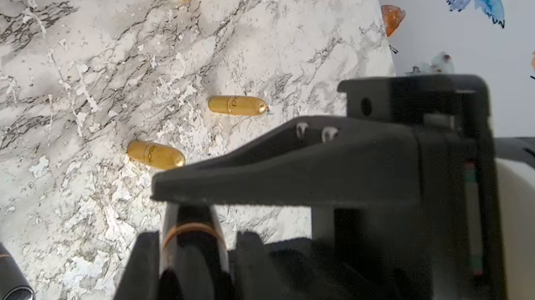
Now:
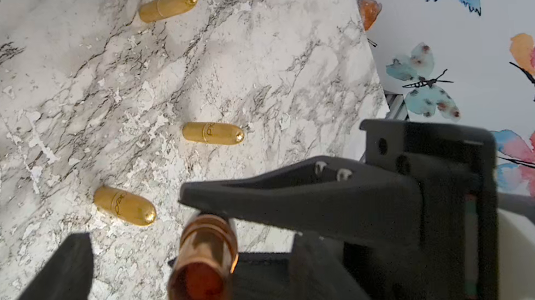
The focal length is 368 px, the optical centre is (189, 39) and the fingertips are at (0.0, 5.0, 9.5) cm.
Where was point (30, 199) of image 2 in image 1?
[75, 141]
